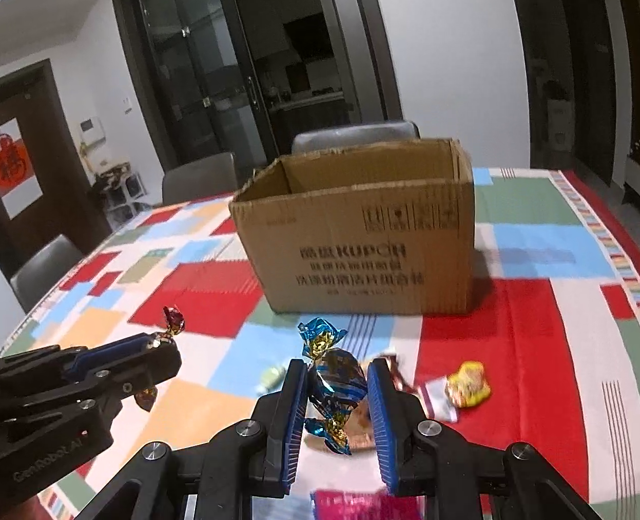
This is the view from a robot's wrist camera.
The point at <346, 192> is at a depth of 26.1 centimetres.
Measured from the camera, the point at <138, 119> is 175.2 centimetres away.
For the point at <405, 382> versus the point at <78, 220>, closer to the camera is the point at <405, 382>.
The depth gap between the point at <287, 397> and the farther point at <500, 276> is 25.3 centimetres.
In this image, the depth of the point at <303, 389> is roughly 9.8 centimetres.
The point at <78, 220> and the point at <346, 192> sit about 234.8 centimetres from each other.
